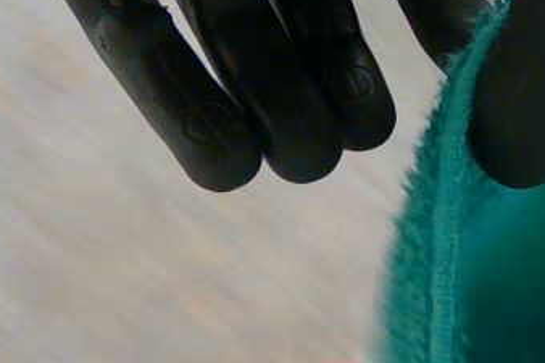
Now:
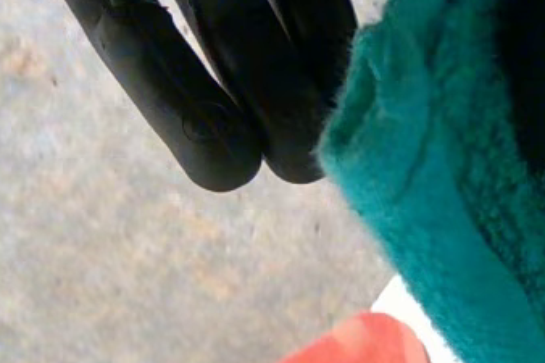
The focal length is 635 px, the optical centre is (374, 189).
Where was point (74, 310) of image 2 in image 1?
[64, 317]
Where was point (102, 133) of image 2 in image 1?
[120, 142]
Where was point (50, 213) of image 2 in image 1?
[56, 215]
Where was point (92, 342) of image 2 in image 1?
[77, 353]
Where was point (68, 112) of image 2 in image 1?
[91, 116]
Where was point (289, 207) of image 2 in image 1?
[298, 243]
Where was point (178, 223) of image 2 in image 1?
[182, 243]
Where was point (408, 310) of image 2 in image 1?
out of view
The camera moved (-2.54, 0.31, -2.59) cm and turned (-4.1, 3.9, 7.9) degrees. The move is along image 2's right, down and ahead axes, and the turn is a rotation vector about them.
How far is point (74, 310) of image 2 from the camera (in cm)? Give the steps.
Same point in image 1: (64, 317)
Lens distortion: small
Without the rotation = (64, 317) rotated by (4.1, -3.9, -7.9) degrees = (32, 319)
Parallax in x = 32 − 74 = -42 px
Pixels from centre = 32 − 374 = -342 px
Depth = (focal length × move right − pixels from centre × move ahead) / parallax = (635 × (-2.54) − (-342) × (-2.59)) / (-42) = (-1612.9 − 885.78) / (-42) = -2498.68 / (-42) = 59.5 cm
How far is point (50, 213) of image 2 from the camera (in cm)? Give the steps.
Same point in image 1: (56, 215)
Lens distortion: small
Without the rotation = (56, 215) rotated by (4.1, -3.9, -7.9) degrees = (5, 218)
Parallax in x = 5 − 50 = -45 px
Pixels from centre = 5 − 374 = -369 px
Depth = (focal length × move right − pixels from centre × move ahead) / parallax = (635 × (-2.54) − (-369) × (-2.59)) / (-45) = (-1612.9 − 955.71) / (-45) = -2568.61 / (-45) = 57.1 cm
